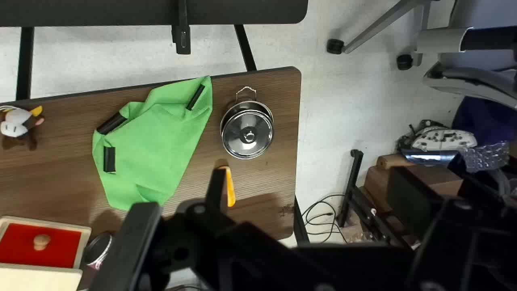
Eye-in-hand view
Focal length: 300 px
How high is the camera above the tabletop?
It's 18.9 inches up.

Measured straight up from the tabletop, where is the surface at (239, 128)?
It's 2.0 inches up.

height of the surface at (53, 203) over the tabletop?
Its height is 0.0 inches.

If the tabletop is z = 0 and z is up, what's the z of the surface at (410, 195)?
It's 15.7 inches up.

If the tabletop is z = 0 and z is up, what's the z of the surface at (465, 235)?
Its height is 17.2 inches.

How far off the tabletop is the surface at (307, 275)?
Its height is 17.3 inches.

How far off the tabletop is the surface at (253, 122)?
Its height is 2.0 inches.

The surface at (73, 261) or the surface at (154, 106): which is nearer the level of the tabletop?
The surface at (154, 106) is lower.

